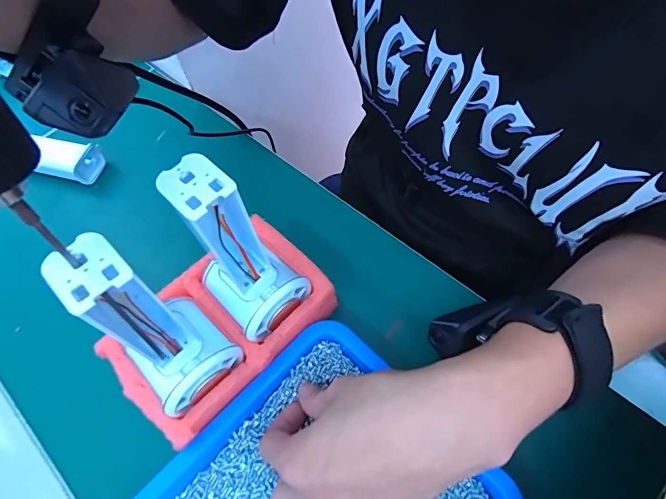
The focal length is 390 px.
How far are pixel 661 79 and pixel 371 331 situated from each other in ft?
0.750

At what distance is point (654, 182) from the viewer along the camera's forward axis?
21.1cm

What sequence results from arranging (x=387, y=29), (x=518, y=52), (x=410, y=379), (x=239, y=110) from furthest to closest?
1. (x=239, y=110)
2. (x=387, y=29)
3. (x=518, y=52)
4. (x=410, y=379)

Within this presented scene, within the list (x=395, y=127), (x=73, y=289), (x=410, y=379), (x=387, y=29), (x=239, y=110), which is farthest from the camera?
(x=239, y=110)

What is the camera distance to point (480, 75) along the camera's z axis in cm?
25.1

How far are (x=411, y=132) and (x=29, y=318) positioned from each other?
0.549 meters

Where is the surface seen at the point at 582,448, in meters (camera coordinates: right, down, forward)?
(0.149, 0.119, 0.231)

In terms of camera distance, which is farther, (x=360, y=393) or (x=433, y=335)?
(x=433, y=335)

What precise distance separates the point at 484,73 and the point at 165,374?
0.889ft

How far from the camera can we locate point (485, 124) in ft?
0.898

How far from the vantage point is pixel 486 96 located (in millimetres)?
260

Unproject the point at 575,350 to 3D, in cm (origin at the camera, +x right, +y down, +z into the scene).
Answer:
(12.0, 5.0, 19.2)

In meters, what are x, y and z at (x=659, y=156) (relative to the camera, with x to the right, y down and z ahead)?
(0.170, -0.048, 0.201)

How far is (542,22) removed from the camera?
19.7 cm

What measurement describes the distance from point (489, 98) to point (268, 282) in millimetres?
190

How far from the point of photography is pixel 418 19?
233mm

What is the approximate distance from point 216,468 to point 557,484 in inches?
8.21

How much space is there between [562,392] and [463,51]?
0.670ft

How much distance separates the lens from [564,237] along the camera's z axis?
28.4 cm

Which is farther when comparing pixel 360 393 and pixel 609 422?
pixel 609 422

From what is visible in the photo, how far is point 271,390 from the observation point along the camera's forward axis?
27.0cm

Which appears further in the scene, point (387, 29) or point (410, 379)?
point (387, 29)

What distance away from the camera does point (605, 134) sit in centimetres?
21.4
